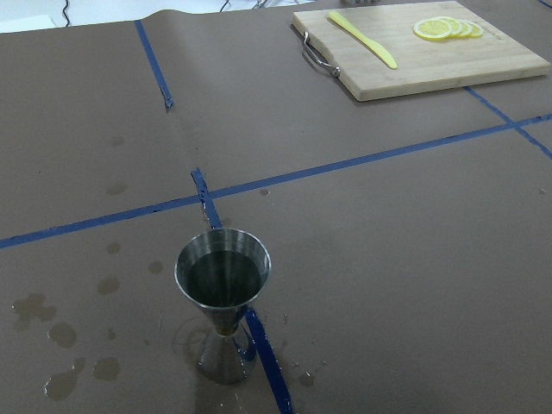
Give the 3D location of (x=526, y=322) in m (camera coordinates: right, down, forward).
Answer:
(0.202, 0.091, 0.323)

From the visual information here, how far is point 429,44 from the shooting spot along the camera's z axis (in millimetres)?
607

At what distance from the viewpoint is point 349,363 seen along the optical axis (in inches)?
11.41

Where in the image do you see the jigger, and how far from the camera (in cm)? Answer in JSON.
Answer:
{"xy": [222, 292], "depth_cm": 22.9}

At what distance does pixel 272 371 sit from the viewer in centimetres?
28.3

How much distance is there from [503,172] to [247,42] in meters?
0.396

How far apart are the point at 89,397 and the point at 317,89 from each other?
1.410 ft

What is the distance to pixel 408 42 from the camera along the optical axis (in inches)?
23.77

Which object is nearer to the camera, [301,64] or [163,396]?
[163,396]

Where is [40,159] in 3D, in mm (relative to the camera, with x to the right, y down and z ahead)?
(-239, -51, 406)

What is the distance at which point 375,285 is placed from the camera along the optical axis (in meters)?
0.336

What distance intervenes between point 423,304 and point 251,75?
37.1 centimetres

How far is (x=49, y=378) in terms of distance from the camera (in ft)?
0.880

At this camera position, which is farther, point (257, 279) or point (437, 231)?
point (437, 231)

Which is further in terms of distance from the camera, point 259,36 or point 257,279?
point 259,36

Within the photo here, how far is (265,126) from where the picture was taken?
0.470 m

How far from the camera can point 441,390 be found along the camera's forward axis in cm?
28.2

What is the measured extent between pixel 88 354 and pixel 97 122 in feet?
0.893
